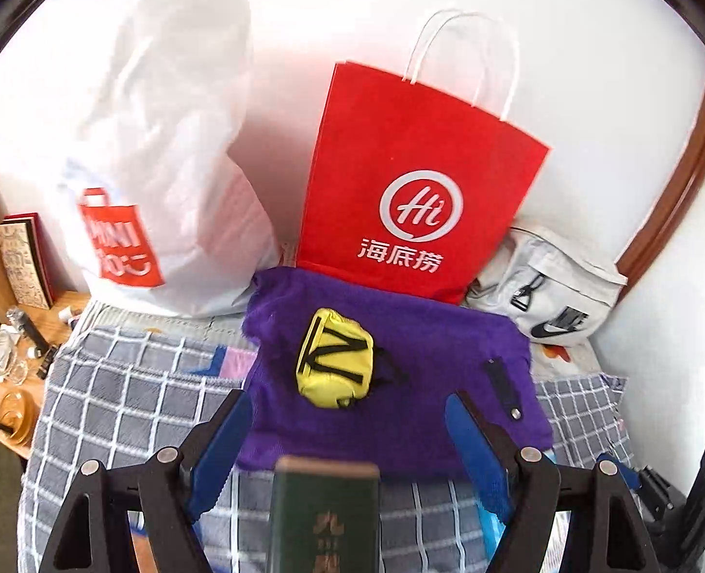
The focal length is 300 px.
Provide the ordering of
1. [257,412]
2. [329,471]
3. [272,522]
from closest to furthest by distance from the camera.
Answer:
[272,522] < [329,471] < [257,412]

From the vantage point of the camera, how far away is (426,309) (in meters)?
0.376

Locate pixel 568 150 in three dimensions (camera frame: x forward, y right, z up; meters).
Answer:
(0.351, 0.346, 0.230)

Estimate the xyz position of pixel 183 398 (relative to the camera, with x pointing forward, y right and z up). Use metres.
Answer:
(0.242, -0.166, -0.105)

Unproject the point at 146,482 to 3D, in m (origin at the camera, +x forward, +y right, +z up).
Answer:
(0.050, -0.053, -0.049)

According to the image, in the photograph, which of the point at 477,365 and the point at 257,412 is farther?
the point at 477,365

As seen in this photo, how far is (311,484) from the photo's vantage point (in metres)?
0.173

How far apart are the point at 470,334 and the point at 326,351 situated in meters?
0.218

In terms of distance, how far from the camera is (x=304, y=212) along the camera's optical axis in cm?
30.2

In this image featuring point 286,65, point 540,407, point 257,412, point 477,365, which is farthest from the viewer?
point 477,365

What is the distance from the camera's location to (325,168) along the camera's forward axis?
264mm

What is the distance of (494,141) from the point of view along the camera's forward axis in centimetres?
23.9

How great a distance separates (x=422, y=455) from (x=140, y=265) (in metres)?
0.321

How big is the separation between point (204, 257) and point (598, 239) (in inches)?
27.85

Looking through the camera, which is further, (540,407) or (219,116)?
(540,407)

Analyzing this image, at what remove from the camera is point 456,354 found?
1.217ft

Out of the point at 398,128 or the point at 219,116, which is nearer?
the point at 219,116

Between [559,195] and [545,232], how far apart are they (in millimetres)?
151

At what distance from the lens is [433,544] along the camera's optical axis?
19.8cm

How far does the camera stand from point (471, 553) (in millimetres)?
191

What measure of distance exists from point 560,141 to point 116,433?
67.8cm

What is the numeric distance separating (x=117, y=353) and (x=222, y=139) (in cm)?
24.6

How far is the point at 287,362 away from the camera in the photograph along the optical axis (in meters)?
0.279
